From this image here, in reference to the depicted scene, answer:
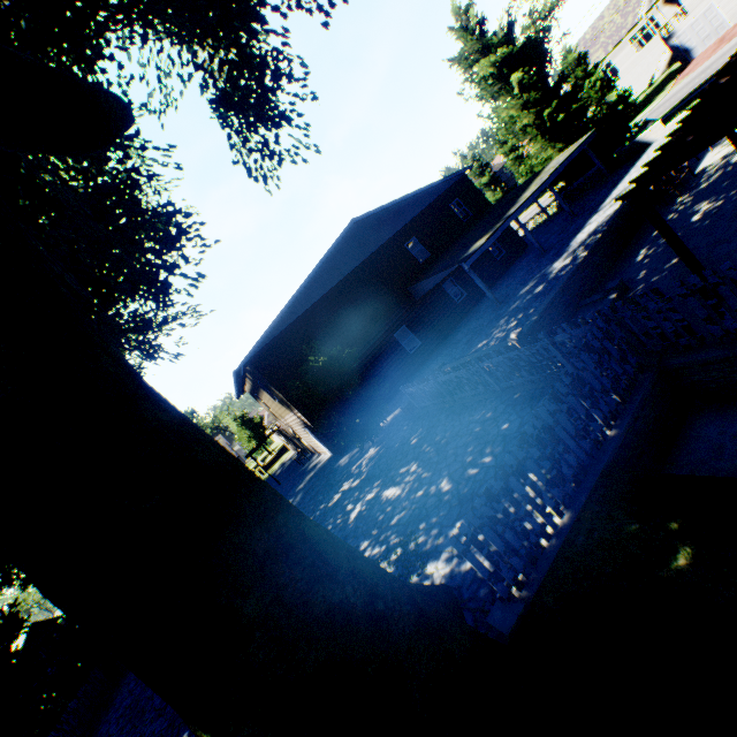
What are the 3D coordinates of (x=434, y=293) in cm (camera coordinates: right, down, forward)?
(421, -479, 2341)

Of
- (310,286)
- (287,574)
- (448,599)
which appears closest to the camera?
(287,574)

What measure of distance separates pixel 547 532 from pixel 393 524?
4.70 m

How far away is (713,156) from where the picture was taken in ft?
51.2

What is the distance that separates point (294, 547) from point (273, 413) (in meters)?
25.0

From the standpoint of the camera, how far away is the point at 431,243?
24.1 metres

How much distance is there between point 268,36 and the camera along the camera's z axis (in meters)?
13.5

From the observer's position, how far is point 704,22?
3491cm

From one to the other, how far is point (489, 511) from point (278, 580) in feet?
10.6

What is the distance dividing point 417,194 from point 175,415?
957 inches

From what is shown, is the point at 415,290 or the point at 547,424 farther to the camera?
the point at 415,290

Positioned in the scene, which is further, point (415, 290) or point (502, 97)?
point (502, 97)

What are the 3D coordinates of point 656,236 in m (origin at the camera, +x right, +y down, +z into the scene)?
(10.55, -4.82, 13.48)

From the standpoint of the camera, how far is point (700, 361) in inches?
230

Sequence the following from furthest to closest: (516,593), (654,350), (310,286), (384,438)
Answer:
(310,286)
(384,438)
(654,350)
(516,593)

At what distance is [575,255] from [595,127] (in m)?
16.6

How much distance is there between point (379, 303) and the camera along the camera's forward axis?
21984 mm

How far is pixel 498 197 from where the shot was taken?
54.3 metres

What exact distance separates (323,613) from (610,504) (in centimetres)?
424

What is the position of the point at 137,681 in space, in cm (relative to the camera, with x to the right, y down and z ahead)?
(-969, 1312, 1547)

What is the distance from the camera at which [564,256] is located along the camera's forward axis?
667 inches

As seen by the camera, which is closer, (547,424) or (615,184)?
(547,424)

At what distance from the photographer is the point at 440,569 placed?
651 centimetres
